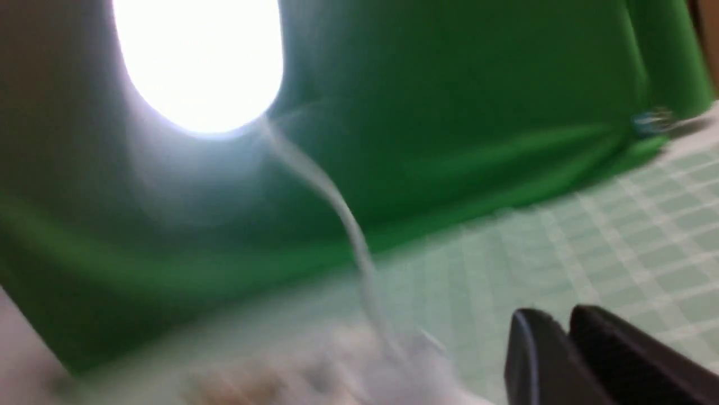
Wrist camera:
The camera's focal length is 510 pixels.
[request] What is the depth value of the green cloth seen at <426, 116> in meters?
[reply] 0.642 meters
